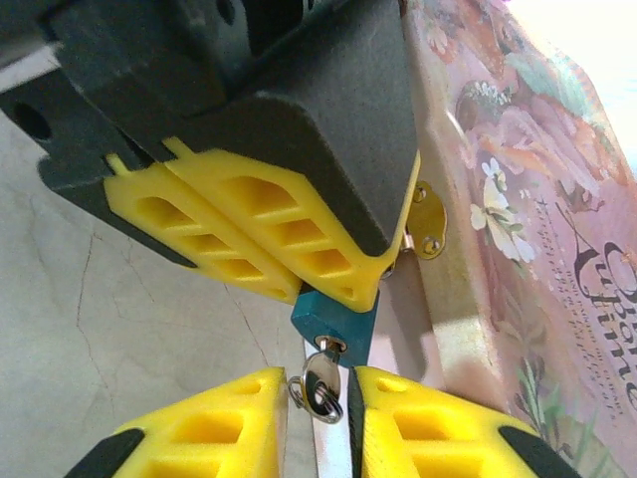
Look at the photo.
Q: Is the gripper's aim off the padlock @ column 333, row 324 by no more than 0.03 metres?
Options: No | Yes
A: Yes
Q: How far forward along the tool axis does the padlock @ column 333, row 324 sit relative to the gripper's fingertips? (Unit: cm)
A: 0.6 centimetres
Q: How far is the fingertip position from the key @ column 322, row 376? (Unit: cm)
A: 0.3 centimetres
